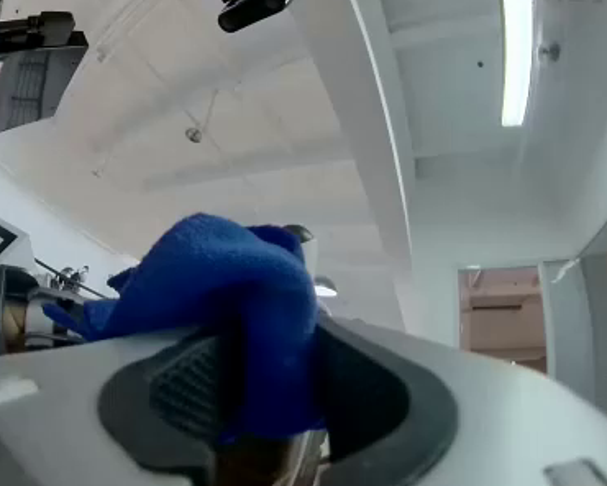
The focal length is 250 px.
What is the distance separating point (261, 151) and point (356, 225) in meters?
2.097

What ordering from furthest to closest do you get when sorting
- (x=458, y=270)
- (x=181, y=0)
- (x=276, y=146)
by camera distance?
(x=276, y=146) > (x=458, y=270) > (x=181, y=0)

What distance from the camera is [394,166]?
1.219 meters

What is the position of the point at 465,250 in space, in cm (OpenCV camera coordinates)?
(180.3, 13.7, 257.9)

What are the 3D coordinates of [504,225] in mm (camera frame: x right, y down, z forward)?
(2256, -102, 2417)

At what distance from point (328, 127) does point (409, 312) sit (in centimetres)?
293.9

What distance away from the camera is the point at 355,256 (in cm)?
509.4

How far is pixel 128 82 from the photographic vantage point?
2.395m

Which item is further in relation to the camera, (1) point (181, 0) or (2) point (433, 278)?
(2) point (433, 278)

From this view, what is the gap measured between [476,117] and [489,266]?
164.2cm

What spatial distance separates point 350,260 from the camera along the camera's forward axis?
5248 mm

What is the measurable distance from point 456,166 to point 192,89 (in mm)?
3549

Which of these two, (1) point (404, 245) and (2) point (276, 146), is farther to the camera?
(2) point (276, 146)

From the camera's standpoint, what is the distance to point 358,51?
725 mm

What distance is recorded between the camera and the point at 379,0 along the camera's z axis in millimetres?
1426

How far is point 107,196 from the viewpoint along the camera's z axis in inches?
191.39

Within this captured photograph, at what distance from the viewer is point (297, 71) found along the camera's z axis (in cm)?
216.3

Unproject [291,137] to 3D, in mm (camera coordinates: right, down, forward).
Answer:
(-148, -1366, 3006)

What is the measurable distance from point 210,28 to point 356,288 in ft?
18.646

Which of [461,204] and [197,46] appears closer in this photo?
[197,46]

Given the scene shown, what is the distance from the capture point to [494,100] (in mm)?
2042

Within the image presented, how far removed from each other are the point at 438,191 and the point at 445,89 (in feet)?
4.145

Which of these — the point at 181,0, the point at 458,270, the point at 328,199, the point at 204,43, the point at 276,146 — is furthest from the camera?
the point at 328,199
